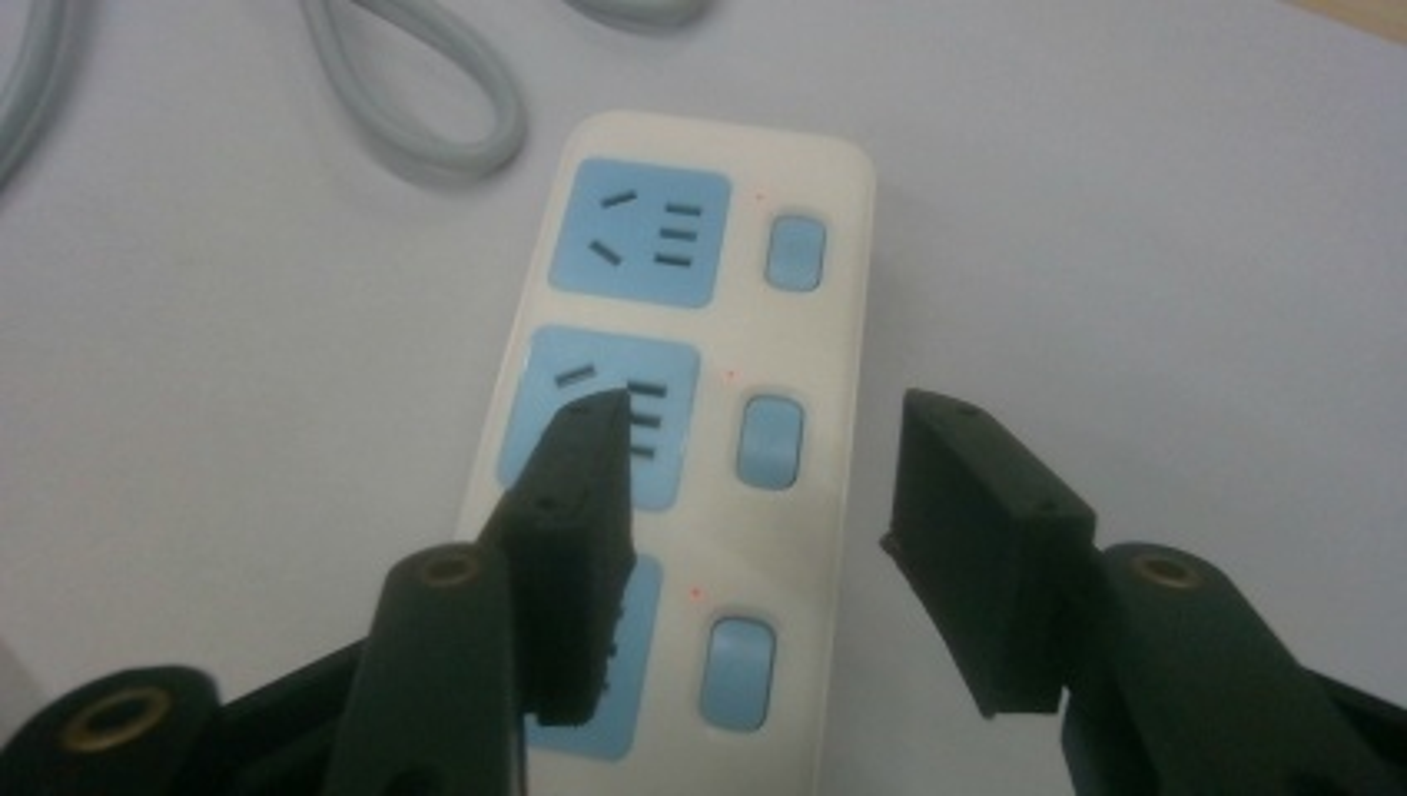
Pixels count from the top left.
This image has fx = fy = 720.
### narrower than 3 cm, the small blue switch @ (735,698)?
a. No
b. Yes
b

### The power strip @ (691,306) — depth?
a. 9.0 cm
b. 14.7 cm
b

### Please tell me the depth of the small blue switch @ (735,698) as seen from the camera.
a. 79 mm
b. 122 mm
b

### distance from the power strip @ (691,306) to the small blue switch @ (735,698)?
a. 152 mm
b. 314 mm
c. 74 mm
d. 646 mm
c

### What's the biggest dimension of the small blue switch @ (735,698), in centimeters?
1.7 cm.

